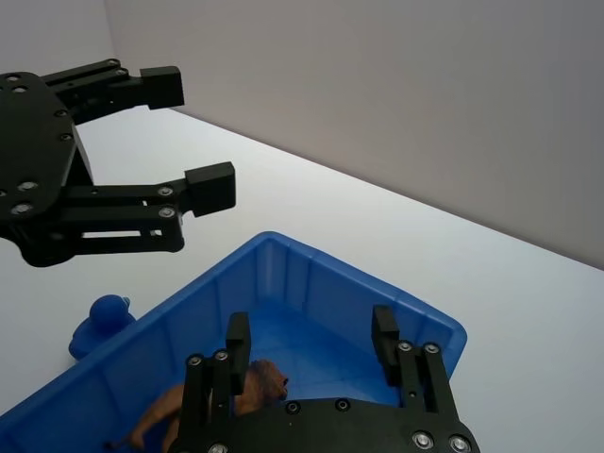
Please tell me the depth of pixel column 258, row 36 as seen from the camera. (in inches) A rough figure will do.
The camera is 22 inches from pixel column 258, row 36.
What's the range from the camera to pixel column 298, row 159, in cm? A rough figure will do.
60 centimeters from the camera.
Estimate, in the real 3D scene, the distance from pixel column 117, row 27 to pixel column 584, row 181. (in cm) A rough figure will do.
Roughly 84 centimeters.
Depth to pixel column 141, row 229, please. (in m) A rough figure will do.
It's roughly 0.13 meters from the lens.
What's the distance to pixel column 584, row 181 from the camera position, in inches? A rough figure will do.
16 inches or so.
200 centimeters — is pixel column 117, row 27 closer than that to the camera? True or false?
True
